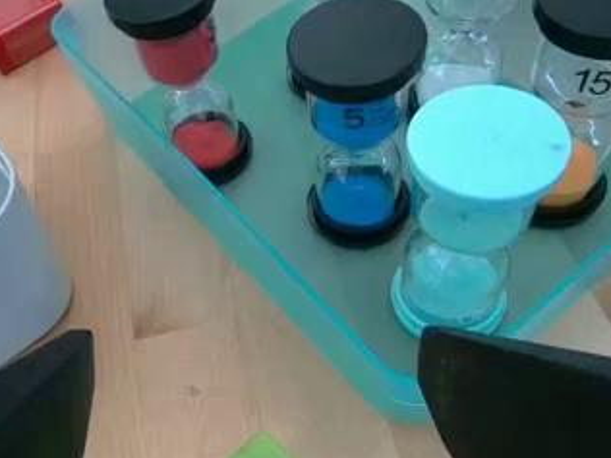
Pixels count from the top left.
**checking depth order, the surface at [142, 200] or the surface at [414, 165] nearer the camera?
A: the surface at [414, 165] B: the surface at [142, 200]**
A: the surface at [414, 165]

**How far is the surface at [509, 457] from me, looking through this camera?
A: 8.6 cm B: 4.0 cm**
A: 8.6 cm

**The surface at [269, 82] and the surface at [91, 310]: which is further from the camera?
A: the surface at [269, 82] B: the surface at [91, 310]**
A: the surface at [269, 82]

